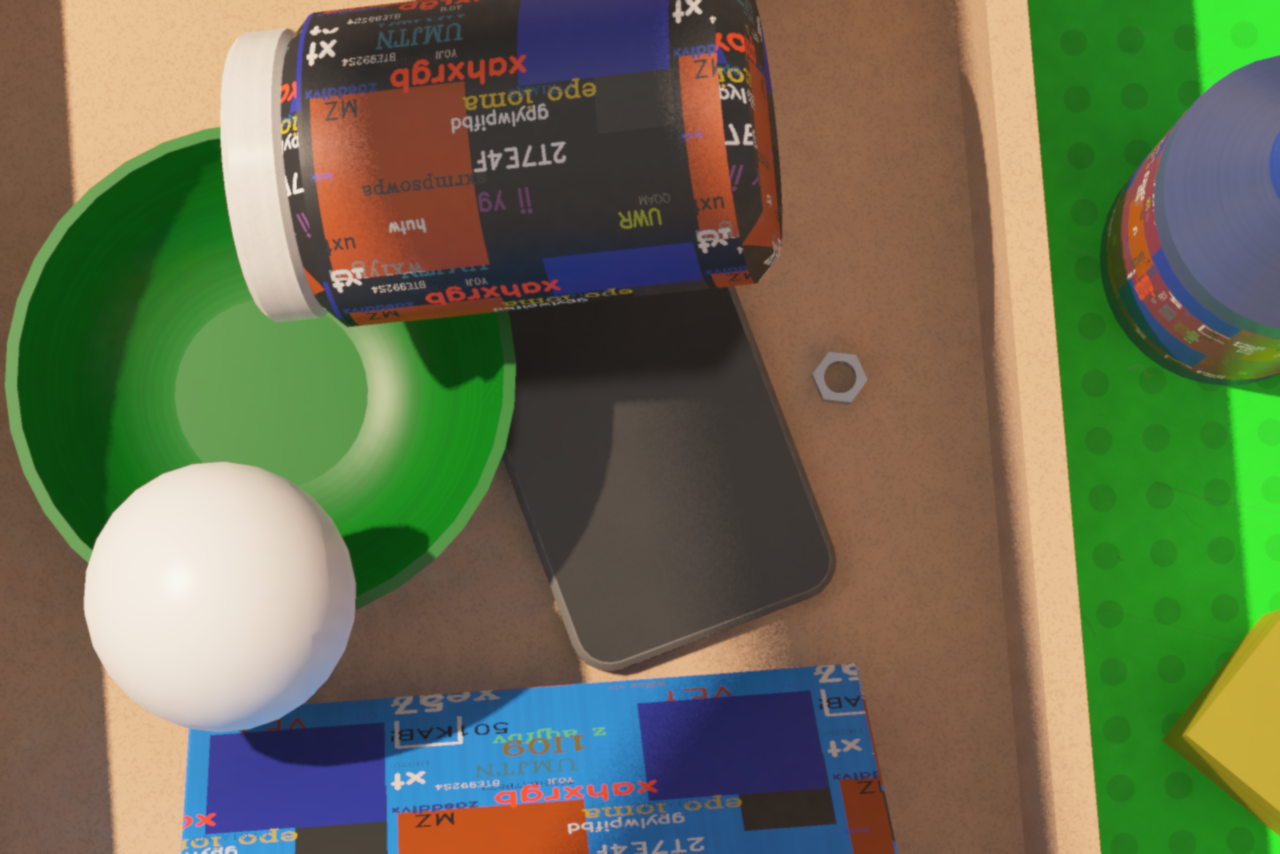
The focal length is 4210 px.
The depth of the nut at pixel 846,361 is 112.9 cm.
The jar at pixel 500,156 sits 100.5 cm from the camera.
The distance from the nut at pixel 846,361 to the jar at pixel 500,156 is 15.9 cm.
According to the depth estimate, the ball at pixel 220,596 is 101.0 cm from the camera.
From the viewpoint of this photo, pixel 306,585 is 101.9 cm away.
